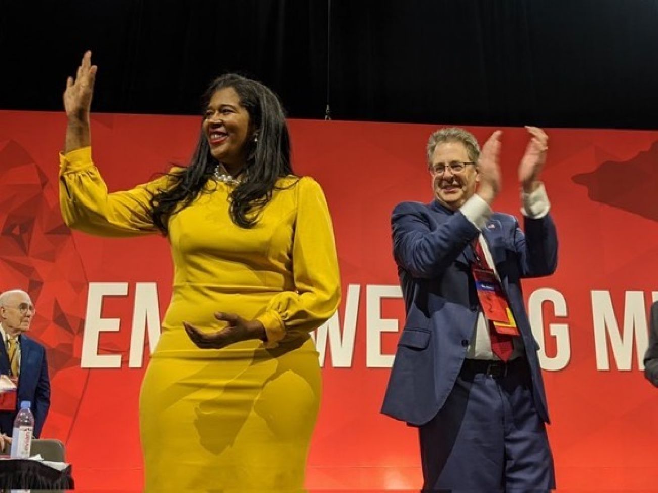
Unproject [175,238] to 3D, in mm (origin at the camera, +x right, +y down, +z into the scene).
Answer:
(-321, -17, 1508)

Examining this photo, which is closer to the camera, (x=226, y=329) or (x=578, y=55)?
(x=226, y=329)

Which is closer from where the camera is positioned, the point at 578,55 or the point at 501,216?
the point at 501,216

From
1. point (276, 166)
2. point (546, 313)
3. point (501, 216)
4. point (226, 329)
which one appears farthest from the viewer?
point (546, 313)

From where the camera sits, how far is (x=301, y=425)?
1.45m

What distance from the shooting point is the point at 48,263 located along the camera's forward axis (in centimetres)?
459

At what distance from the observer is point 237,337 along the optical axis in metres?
1.32

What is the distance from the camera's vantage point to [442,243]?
1.70 meters

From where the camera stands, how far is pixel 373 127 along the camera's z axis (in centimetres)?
490

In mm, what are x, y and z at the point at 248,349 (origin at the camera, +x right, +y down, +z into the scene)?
(-159, 205, 1438)

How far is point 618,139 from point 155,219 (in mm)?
4156

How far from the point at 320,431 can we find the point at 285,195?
3147 mm

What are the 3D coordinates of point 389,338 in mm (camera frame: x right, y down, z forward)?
(380, 582, 4555)

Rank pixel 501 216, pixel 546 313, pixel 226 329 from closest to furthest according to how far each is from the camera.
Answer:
pixel 226 329 < pixel 501 216 < pixel 546 313

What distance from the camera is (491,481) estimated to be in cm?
165

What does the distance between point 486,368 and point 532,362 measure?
0.11 metres

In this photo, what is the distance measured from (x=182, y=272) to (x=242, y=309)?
164 mm

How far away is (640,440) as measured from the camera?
4.45m

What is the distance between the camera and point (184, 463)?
138 cm

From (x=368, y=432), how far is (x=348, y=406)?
196mm

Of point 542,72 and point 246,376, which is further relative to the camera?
point 542,72

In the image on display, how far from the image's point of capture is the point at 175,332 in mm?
1451

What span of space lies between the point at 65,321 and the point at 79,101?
330 cm
